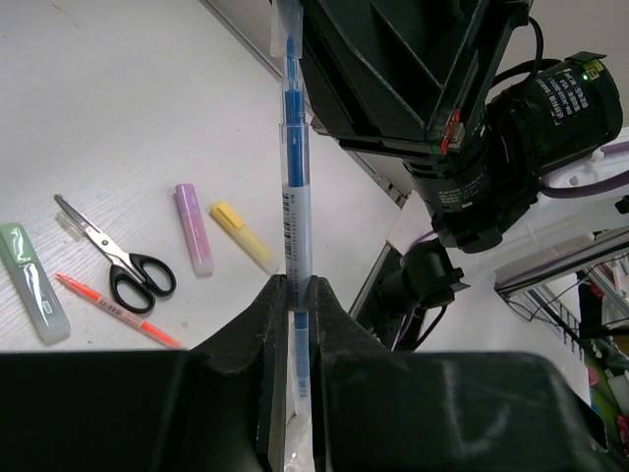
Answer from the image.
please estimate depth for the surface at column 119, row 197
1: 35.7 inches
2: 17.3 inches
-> 2
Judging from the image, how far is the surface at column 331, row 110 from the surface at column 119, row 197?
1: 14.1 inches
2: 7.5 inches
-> 1
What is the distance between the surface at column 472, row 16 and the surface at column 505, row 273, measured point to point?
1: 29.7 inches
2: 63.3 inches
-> 1
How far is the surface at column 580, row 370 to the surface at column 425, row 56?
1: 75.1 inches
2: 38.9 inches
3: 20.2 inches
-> 2
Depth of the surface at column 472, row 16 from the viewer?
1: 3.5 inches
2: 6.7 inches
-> 2
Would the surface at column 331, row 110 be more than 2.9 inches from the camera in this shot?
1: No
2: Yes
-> 2
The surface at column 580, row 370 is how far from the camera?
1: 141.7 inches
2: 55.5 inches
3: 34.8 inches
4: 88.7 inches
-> 3
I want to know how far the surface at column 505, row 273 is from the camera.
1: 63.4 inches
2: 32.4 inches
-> 2
